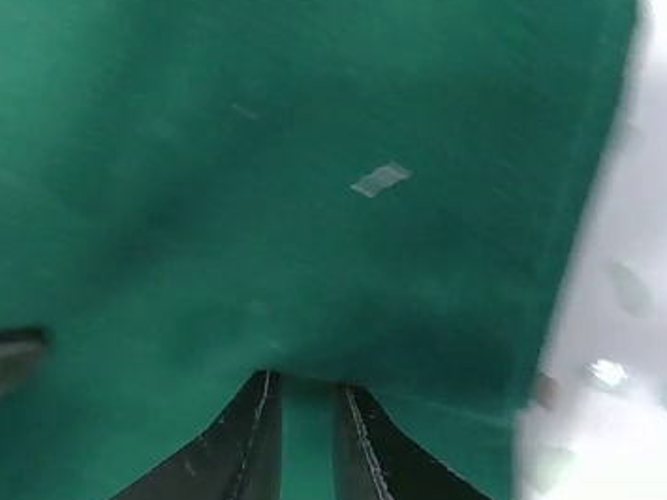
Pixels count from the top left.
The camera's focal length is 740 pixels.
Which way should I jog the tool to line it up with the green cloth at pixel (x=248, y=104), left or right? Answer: left
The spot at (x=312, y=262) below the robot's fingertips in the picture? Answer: no
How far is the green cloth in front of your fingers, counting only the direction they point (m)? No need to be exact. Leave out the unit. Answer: 0.03
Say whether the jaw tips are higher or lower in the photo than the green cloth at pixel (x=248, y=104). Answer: lower
